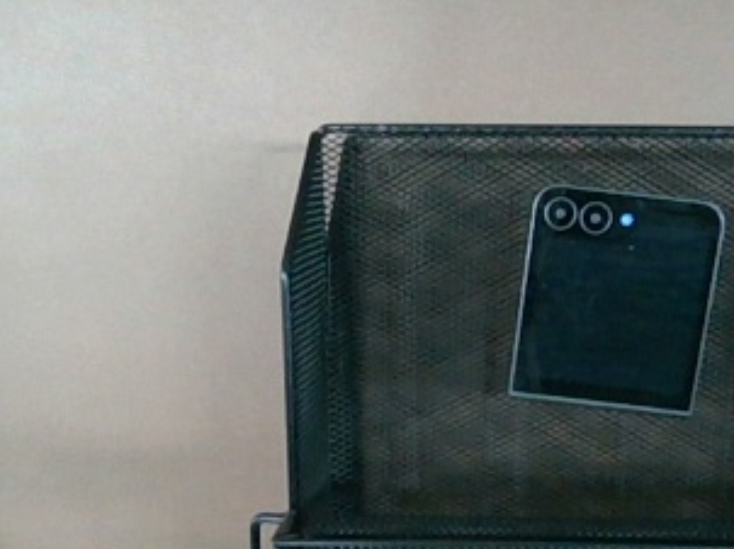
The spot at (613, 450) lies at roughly 43.8cm from the camera.
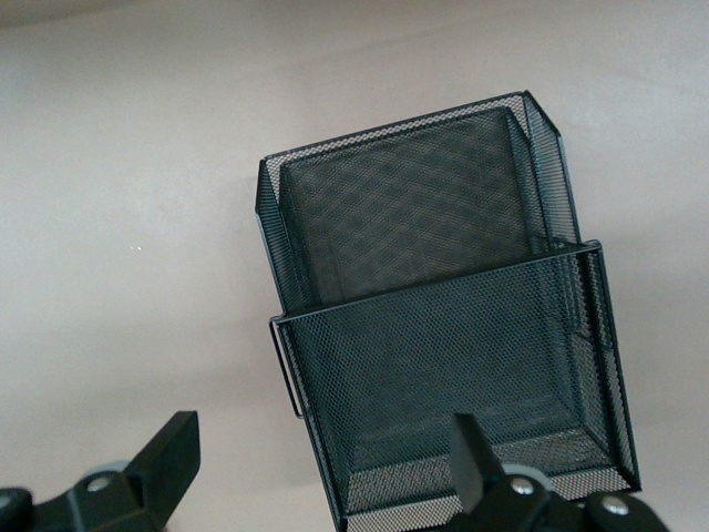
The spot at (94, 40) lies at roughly 45.4cm from the camera.
